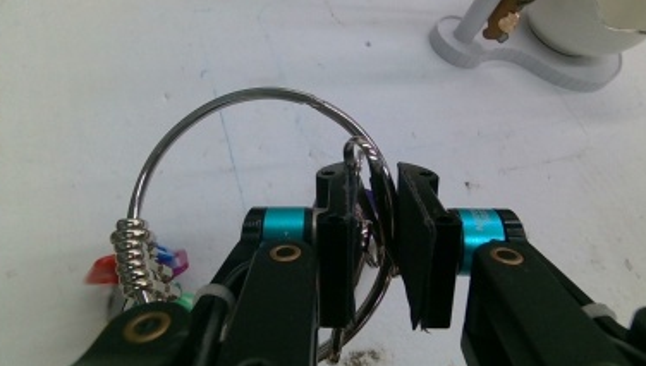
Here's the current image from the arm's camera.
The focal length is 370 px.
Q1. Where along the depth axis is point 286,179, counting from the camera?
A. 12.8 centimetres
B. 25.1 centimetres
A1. B

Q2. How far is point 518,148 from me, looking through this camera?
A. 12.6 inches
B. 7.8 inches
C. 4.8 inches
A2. A

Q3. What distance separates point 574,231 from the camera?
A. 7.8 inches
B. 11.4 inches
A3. B

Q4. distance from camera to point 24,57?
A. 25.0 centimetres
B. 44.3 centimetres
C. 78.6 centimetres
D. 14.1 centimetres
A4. A

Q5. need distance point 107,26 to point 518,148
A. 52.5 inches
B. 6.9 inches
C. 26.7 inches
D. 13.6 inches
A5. D

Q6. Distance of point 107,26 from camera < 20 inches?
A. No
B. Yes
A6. B

